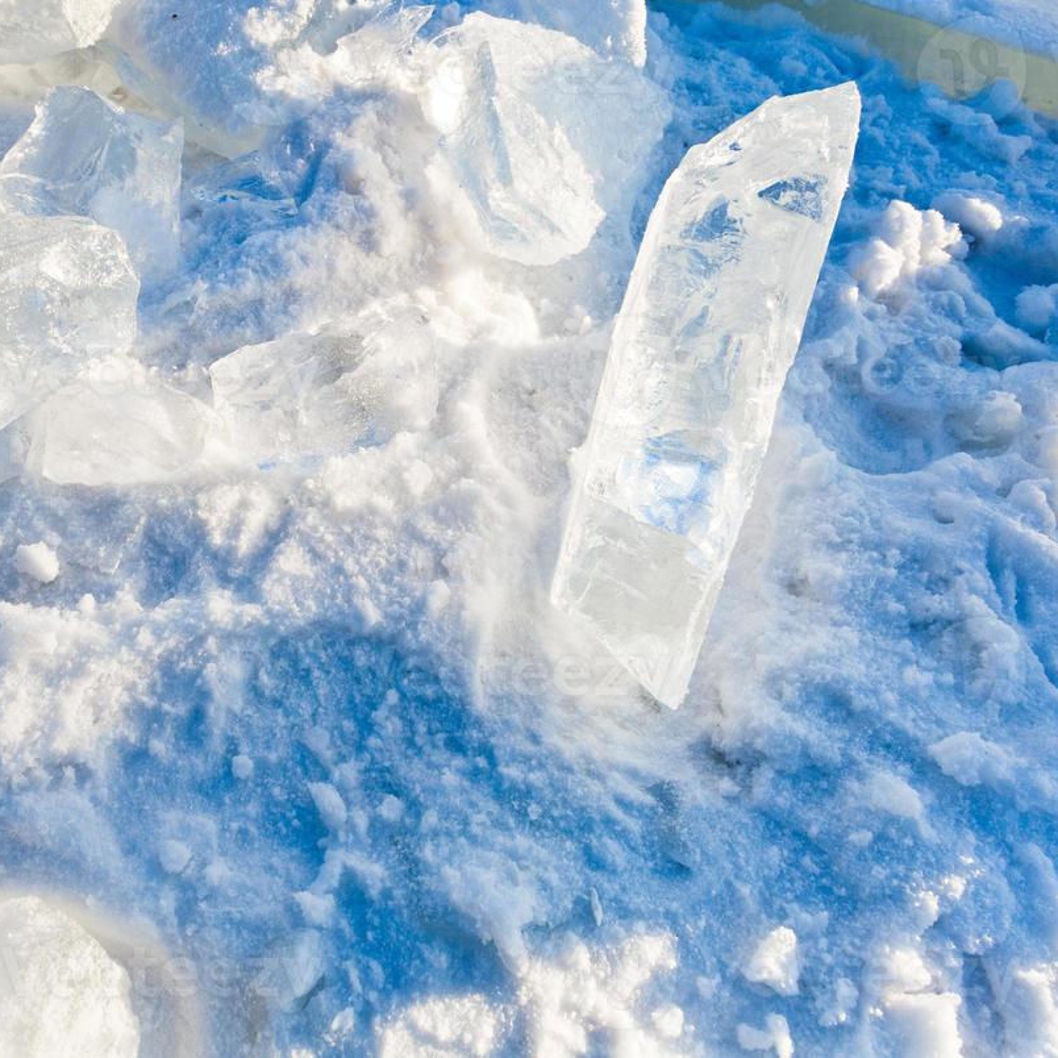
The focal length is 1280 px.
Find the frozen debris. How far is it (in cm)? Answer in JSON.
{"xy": [702, 380], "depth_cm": 96.0}
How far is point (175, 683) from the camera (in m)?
0.912
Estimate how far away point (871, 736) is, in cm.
89.7
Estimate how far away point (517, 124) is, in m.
1.241
